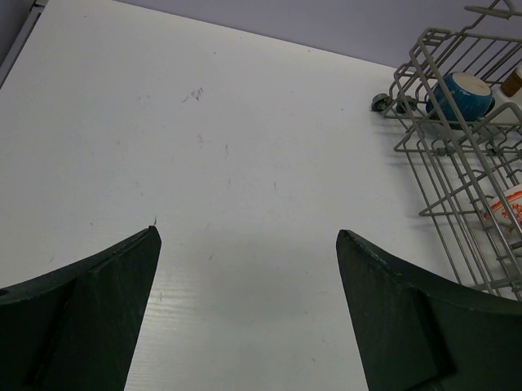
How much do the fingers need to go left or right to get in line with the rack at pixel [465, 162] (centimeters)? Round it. right by 24
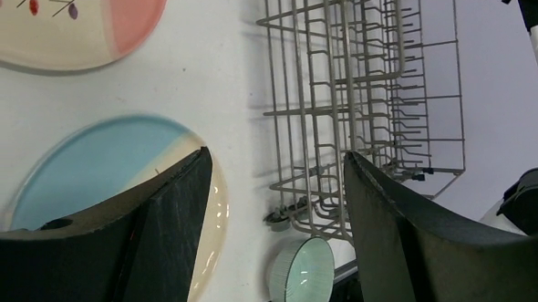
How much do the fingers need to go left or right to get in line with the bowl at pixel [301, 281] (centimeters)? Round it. right by 2
